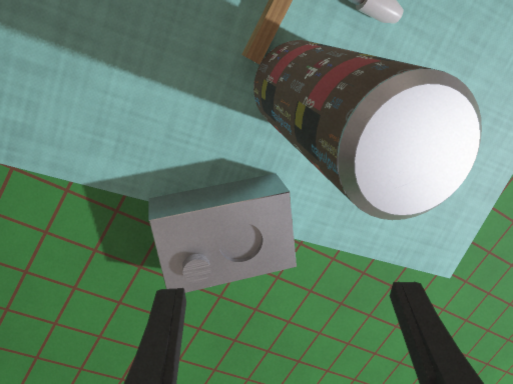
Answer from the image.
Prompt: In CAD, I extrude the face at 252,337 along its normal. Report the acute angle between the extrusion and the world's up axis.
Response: 0 degrees

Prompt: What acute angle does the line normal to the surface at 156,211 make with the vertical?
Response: 90 degrees

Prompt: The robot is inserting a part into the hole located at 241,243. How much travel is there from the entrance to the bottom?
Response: 0.4 cm

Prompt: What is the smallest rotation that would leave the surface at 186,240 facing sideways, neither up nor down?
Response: 90 degrees

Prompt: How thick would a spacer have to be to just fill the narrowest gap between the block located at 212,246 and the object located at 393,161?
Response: 3.1 cm

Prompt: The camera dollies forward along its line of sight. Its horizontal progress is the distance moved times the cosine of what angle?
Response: 63 degrees

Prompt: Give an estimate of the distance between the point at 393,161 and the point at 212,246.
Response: 14.2 cm

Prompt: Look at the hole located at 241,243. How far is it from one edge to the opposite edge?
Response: 2.7 cm

